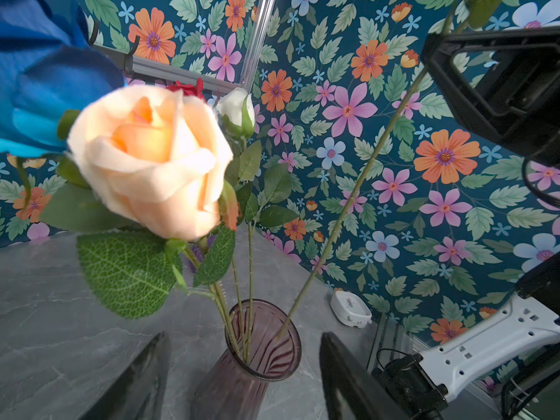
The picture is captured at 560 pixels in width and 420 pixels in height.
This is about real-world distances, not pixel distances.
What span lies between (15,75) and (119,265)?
2.93 inches

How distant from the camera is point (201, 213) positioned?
8.9 cm

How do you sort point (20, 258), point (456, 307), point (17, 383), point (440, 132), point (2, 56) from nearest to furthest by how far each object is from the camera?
point (2, 56) → point (17, 383) → point (20, 258) → point (440, 132) → point (456, 307)

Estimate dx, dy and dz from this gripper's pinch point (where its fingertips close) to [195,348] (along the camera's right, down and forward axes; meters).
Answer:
(-0.158, 0.207, 0.353)

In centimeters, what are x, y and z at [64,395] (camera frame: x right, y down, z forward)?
(-31.8, 25.8, 30.4)

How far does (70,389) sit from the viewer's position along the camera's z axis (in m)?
0.31

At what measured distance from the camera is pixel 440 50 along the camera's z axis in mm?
184

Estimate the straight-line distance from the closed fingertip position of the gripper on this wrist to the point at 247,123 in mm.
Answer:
250

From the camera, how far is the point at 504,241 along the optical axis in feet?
2.04

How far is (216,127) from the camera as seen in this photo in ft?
0.28

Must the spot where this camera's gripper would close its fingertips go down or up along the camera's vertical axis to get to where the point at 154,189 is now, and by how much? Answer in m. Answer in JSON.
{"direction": "up", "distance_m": 0.057}

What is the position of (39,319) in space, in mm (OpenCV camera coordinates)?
(-427, 181, 359)

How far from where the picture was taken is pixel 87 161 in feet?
0.23

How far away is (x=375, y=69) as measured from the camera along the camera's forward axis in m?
0.65

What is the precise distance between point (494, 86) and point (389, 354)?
2.164ft

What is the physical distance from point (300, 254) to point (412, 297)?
0.36 meters

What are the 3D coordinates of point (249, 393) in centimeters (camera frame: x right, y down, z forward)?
(-3.8, 20.8, 28.0)

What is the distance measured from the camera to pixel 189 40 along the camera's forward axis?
582 mm

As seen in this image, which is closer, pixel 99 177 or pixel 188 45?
pixel 99 177

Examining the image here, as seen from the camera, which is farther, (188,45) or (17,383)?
(188,45)

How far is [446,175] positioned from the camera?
643 millimetres

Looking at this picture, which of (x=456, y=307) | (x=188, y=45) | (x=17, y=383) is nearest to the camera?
(x=17, y=383)

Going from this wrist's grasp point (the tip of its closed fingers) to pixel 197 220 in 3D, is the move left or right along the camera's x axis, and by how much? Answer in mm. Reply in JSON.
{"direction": "left", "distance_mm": 20}

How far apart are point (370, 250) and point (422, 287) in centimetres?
16.3

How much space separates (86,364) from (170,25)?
67.5 centimetres

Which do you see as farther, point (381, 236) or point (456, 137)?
point (381, 236)

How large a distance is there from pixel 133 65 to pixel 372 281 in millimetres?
868
